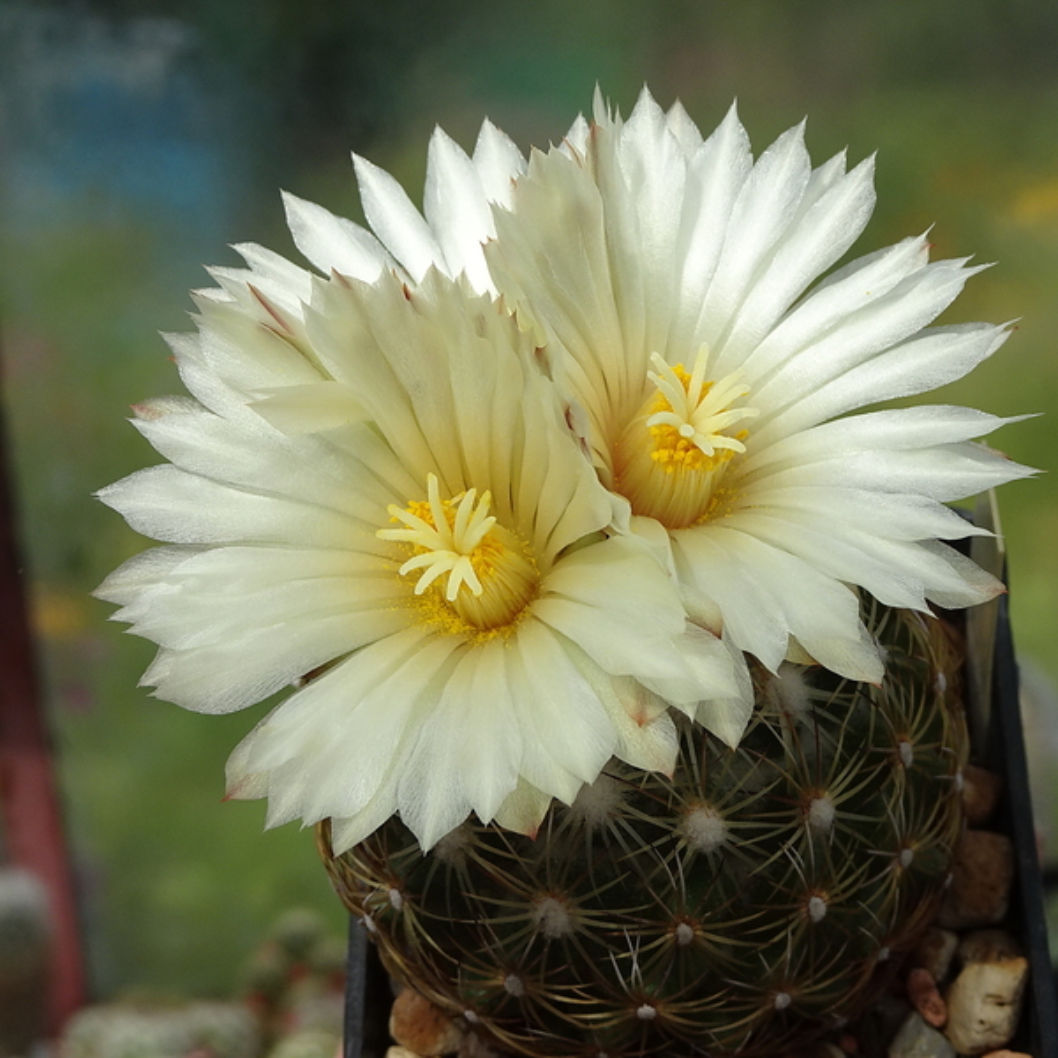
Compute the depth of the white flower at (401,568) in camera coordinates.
~0.141 metres

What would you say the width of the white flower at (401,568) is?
~0.044 metres

